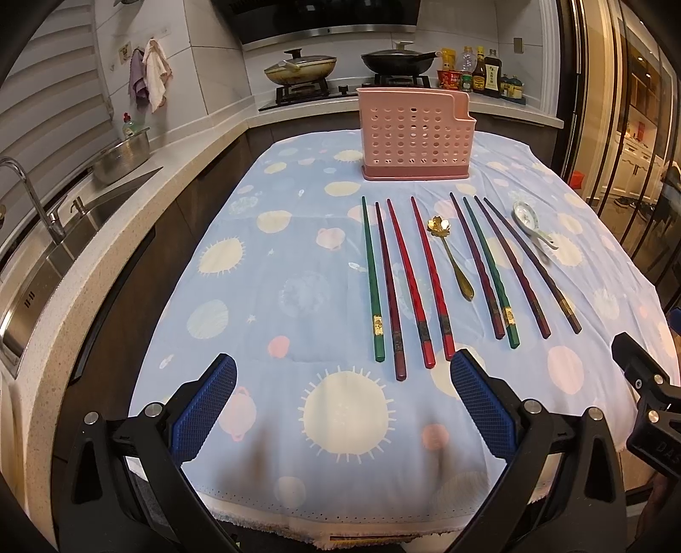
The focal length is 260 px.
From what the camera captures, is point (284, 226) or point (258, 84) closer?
point (284, 226)

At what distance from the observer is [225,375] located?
0.101 metres

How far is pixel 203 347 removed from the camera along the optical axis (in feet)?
0.704

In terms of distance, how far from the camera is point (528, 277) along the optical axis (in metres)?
0.233

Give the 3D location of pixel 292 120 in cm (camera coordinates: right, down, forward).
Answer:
(-17.2, -54.6, 79.2)

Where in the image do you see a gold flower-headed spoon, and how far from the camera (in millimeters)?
(452, 255), 265 millimeters

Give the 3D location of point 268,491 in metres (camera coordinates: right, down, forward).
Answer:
(-0.048, 0.144, 0.126)

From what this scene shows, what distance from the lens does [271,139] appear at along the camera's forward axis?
0.841 meters

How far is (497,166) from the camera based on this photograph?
0.428 m

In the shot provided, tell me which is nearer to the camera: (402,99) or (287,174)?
(402,99)

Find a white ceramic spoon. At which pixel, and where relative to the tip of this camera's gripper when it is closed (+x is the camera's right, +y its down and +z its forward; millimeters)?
(530, 223), offset (262, -107, 158)

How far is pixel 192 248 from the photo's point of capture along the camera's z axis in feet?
1.686

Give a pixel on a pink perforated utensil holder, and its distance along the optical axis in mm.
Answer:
(416,136), 344 mm

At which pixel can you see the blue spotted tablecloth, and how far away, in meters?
(298, 272), 0.271 meters

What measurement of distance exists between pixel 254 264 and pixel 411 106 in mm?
304

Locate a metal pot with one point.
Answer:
[124,153]

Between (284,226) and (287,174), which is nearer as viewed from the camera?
(284,226)

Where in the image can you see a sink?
(68, 240)

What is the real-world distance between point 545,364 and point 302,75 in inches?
45.54

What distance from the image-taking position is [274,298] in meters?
0.249

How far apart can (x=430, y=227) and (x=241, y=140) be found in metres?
0.772

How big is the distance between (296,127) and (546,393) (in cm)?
96.9

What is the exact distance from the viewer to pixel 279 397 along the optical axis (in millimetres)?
179
